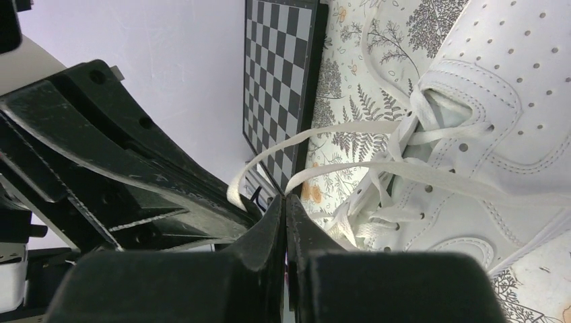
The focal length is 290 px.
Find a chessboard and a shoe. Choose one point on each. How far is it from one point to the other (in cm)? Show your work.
Chessboard: at (286, 23), depth ≈ 41.9 cm
Shoe: at (462, 191), depth ≈ 14.0 cm
Difference across the image ≈ 23.5 cm
Depth difference = 41.9 − 14.0 = 27.9 cm
Distance = √(difference across the image² + depth difference²) = √(23.5² + 27.9²) = 36.5 cm
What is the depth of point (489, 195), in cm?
13.7
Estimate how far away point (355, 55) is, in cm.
31.5
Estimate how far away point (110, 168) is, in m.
0.13
